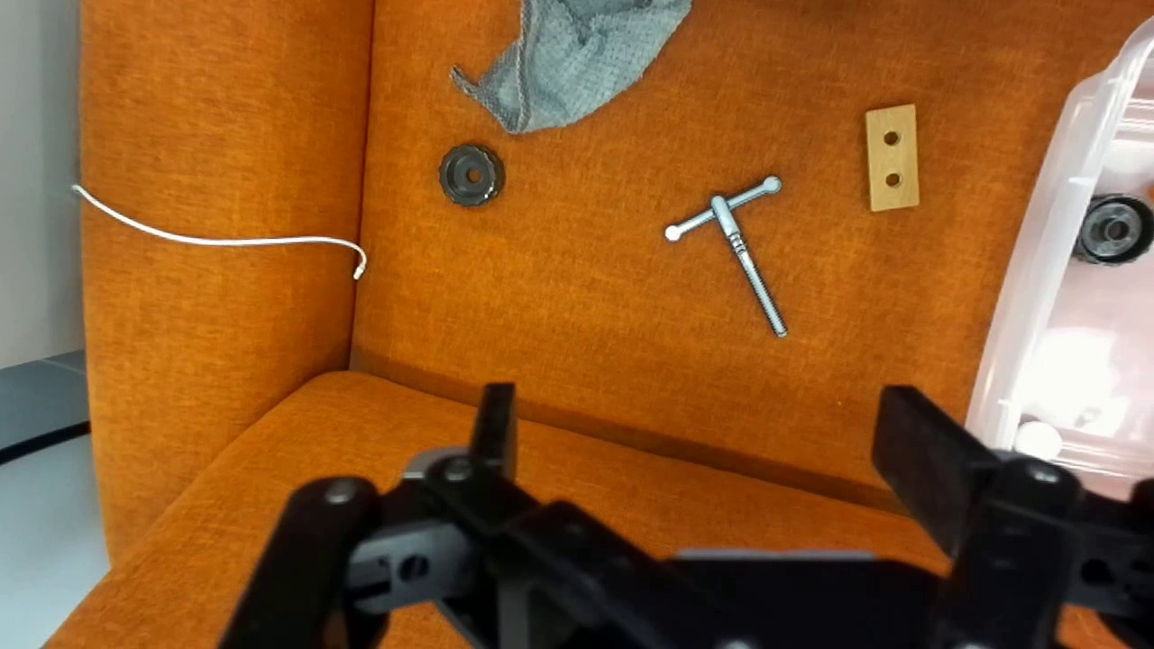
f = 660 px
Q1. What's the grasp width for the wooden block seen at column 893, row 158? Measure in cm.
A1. 4 cm or so.

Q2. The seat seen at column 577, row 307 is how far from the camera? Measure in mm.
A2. Somewhere near 691 mm.

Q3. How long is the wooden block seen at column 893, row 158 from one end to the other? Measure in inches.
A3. I make the wooden block seen at column 893, row 158 about 3 in.

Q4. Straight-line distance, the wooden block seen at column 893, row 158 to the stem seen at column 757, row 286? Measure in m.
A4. Roughly 0.16 m in a straight line.

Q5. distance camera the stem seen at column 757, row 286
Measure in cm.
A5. The camera is 64 cm from the stem seen at column 757, row 286.

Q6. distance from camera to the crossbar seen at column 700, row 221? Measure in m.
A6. I'd estimate 0.64 m.

